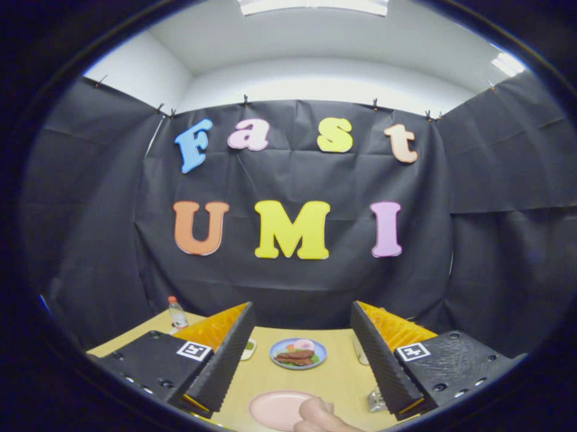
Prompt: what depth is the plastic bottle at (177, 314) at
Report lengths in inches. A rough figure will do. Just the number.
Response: 20

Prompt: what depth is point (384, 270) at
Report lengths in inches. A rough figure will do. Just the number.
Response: 32

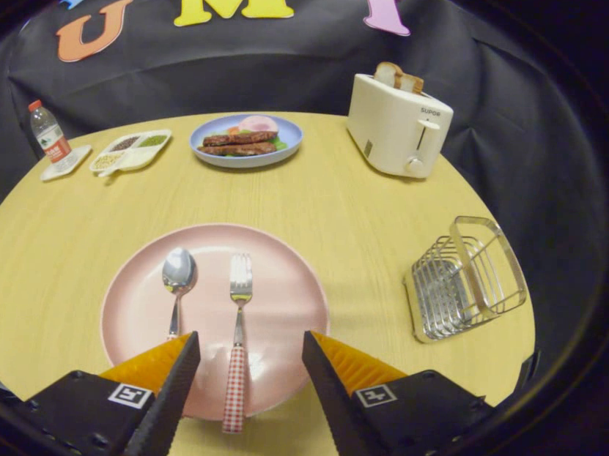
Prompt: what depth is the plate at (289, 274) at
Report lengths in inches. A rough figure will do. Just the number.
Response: 9

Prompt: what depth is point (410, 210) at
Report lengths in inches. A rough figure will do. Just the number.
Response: 13

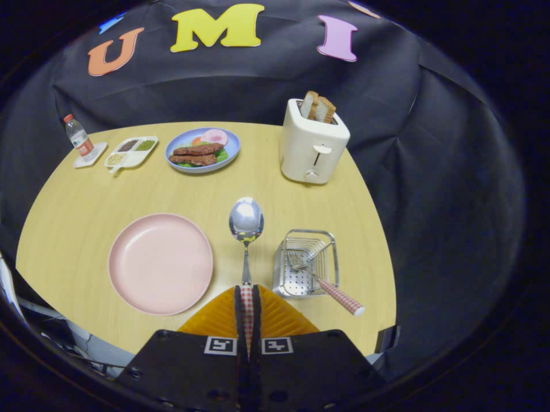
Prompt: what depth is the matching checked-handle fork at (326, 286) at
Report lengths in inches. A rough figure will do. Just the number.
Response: 8

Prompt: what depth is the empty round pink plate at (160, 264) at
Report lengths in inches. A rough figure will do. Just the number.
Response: 10

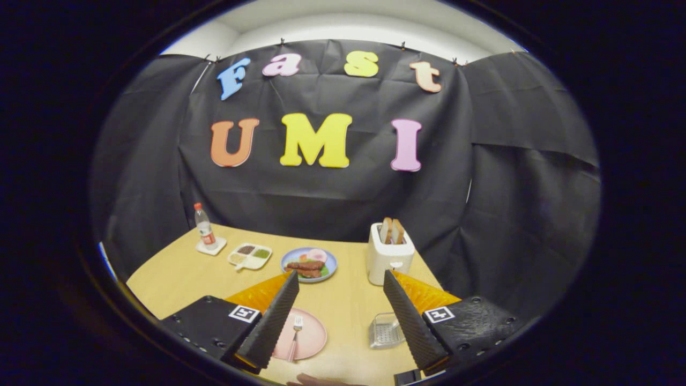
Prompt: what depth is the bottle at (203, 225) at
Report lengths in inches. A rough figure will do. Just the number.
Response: 19

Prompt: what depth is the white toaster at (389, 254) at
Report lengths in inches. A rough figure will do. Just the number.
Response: 17

